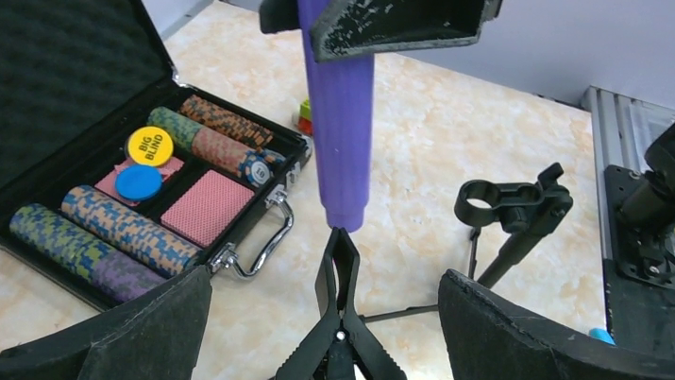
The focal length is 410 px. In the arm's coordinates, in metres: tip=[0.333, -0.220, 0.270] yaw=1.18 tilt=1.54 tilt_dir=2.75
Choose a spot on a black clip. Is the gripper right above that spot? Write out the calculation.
Black clip: at (339, 345)
Going straight down, the gripper lands at: (316, 311)
Gap right in the picture ≈ 0.009 m
Gap up in the picture ≈ -0.014 m
Picture right, in the arm's axes = (cos(yaw), sin(yaw)) = (cos(1.18), sin(1.18)) = (0.381, 0.925)
Picture up, in the arm's axes = (-sin(yaw), cos(yaw)) = (-0.925, 0.381)
Move = gap right × picture right + gap up × picture up = 0.009 × (0.381, 0.925) + (-0.014) × (-0.925, 0.381) = (0.016, 0.003) m
New position = tip + move = (0.333, -0.220) + (0.016, 0.003) = (0.349, -0.217) m
Length of the move = √(0.016² + 0.003²) = 0.016 m
Lined up (within 0.02 m)? 0.016 < 0.02, so yes
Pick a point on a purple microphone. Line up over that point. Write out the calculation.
Purple microphone: at (339, 79)
Going straight down, the gripper lands at: (316, 311)
Gap right in the picture ≈ 0.007 m
Gap up in the picture ≈ 0.091 m
Picture right, in the arm's axes = (cos(yaw), sin(yaw)) = (cos(1.18), sin(1.18)) = (0.381, 0.925)
Picture up, in the arm's axes = (-sin(yaw), cos(yaw)) = (-0.925, 0.381)
Move = gap right × picture right + gap up × picture up = 0.007 × (0.381, 0.925) + 0.091 × (-0.925, 0.381) = (-0.082, 0.041) m
New position = tip + move = (0.333, -0.220) + (-0.082, 0.041) = (0.251, -0.179) m
Length of the move = √((-0.082)² + 0.041²) = 0.092 m
Lined up before moving (within 0.02 m)? 0.092 ≥ 0.02, so no
